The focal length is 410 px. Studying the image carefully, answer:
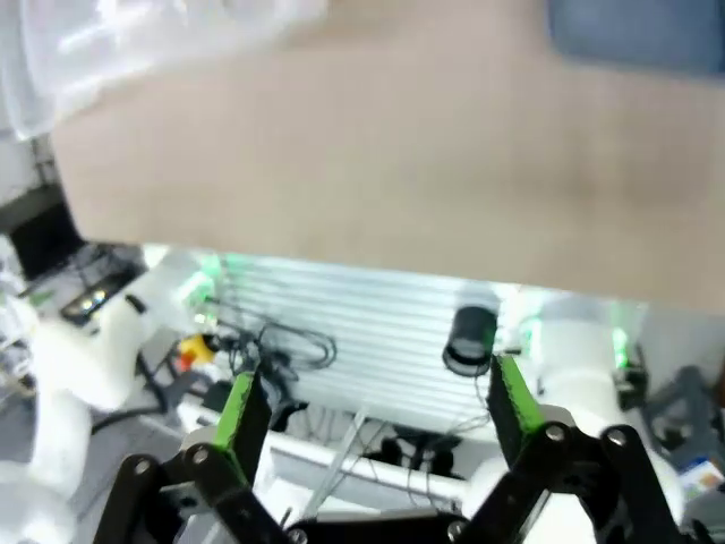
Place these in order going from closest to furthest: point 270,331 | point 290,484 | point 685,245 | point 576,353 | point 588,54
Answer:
1. point 588,54
2. point 685,245
3. point 576,353
4. point 270,331
5. point 290,484

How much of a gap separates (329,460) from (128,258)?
5.946 feet

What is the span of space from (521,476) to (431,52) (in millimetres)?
408

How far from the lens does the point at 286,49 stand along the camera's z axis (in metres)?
0.423

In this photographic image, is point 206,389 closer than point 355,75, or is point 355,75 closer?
point 355,75

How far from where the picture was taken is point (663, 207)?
363mm

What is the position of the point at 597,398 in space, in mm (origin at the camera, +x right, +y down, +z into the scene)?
(287, 143, 432)

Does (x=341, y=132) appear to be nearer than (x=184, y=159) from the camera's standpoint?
Yes

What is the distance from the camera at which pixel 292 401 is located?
99.8 cm

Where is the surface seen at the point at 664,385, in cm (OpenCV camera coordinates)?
(131.7, 45.9, 141.5)

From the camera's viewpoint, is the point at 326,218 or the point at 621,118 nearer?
the point at 621,118

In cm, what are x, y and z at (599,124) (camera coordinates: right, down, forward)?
(24.2, -16.0, 35.0)

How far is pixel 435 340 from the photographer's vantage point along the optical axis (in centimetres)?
75.4

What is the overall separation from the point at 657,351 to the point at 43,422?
77.80 inches

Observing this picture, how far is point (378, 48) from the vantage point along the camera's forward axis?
39.1 centimetres

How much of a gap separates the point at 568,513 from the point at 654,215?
33.1 cm

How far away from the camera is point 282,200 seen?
535 millimetres

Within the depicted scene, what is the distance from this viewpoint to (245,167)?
0.528 m

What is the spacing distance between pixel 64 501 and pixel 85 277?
2.028m

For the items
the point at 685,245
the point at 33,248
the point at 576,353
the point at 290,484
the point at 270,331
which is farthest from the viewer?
the point at 33,248

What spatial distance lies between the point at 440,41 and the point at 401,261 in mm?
269

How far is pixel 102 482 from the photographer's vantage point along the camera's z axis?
2.657 meters

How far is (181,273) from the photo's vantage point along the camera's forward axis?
32.53 inches
